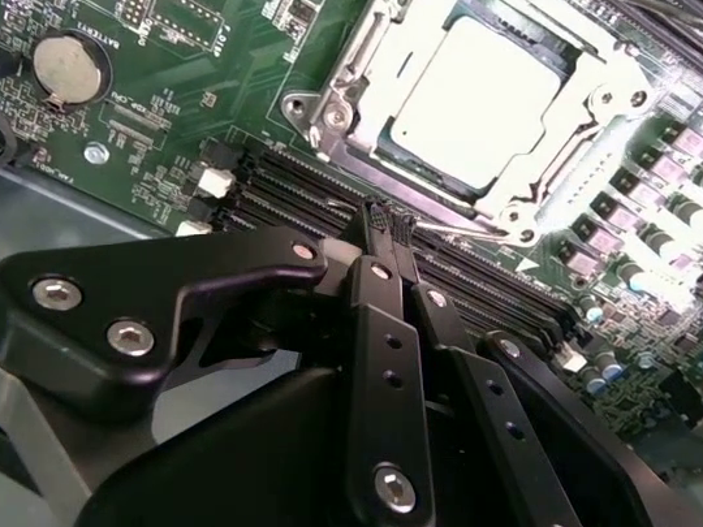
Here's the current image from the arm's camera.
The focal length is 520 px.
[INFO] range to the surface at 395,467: 2.7 in
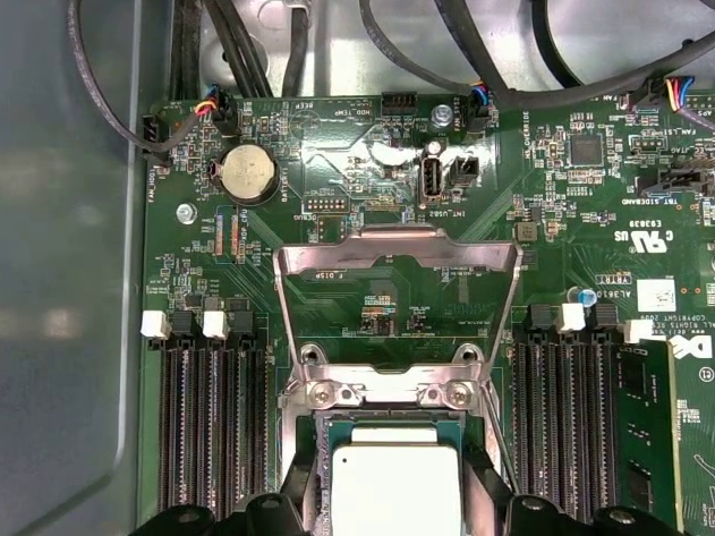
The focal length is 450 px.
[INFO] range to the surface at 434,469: 5.6 in
